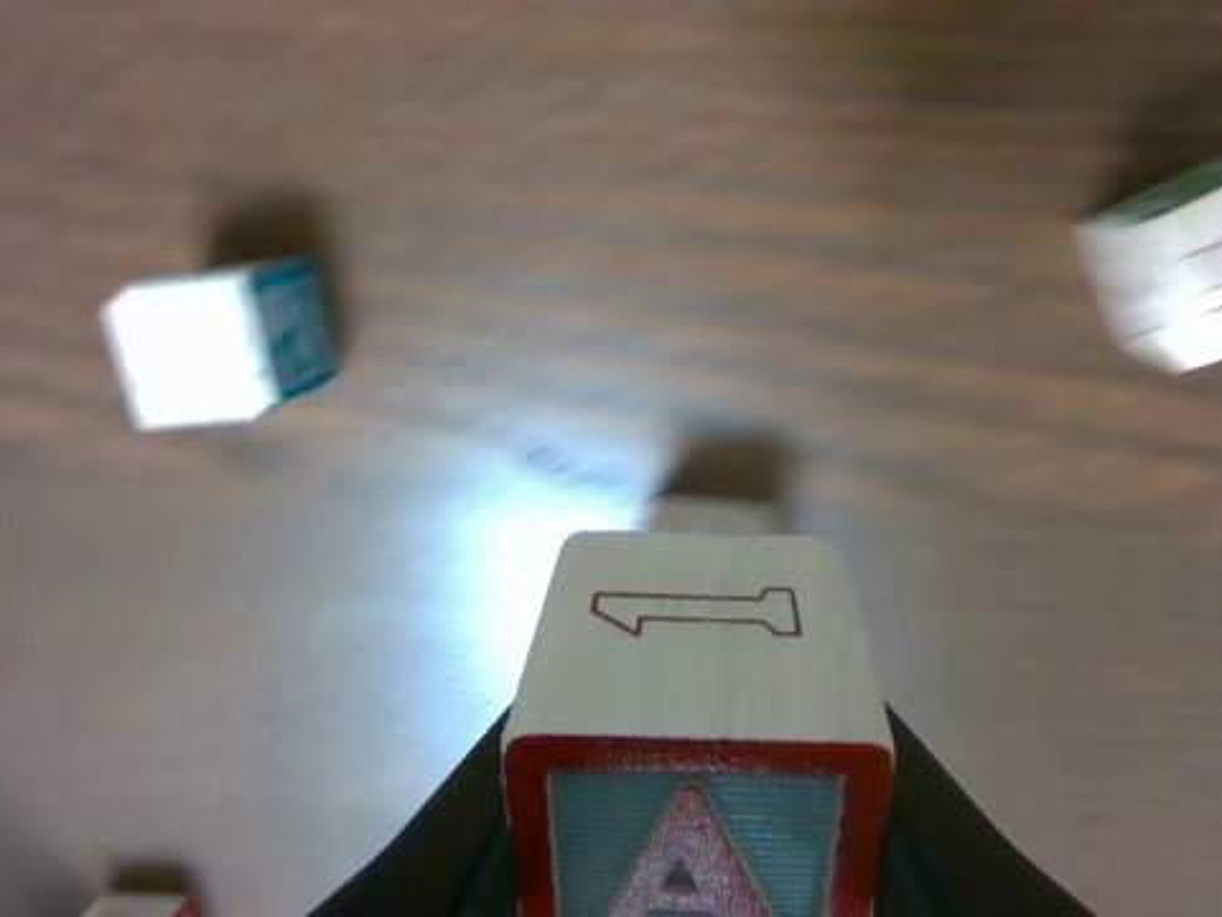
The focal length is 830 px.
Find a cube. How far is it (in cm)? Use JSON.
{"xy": [217, 334], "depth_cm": 17.4}
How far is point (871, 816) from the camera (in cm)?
6.8
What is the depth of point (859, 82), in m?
0.173
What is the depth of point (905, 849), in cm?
6.3
